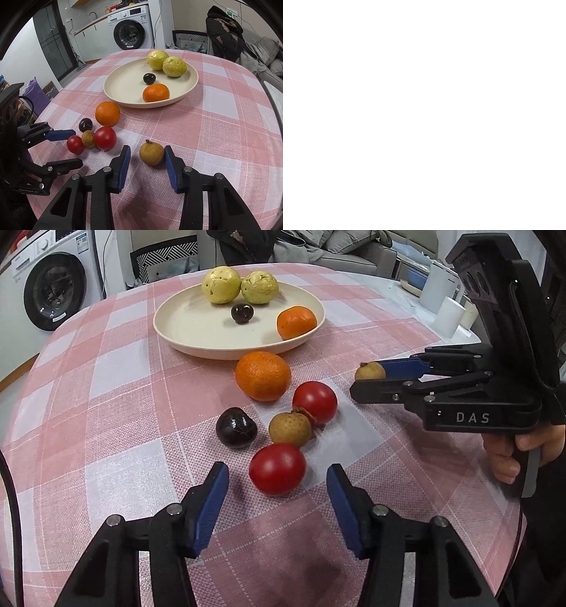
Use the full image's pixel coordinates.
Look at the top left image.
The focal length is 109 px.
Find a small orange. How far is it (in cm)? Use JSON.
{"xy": [155, 93], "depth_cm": 15.0}
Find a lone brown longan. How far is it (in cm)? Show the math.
Position in the image: (151, 154)
Edge pixels: (141, 146), (162, 160)
Size in the image = sqrt((162 - 141)^2 + (160 - 146)^2) = 25 px
Physical size ≈ 2.7 cm
Depth = focal length * physical size / size in the image = 109 * 2.7 / 25 = 11.8 cm
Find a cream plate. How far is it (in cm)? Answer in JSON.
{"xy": [122, 88], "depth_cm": 22.6}
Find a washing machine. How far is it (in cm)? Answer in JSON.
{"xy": [132, 29], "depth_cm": 115.0}
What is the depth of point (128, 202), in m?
0.098
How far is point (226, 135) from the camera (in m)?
0.127
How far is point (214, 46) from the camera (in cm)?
59.7
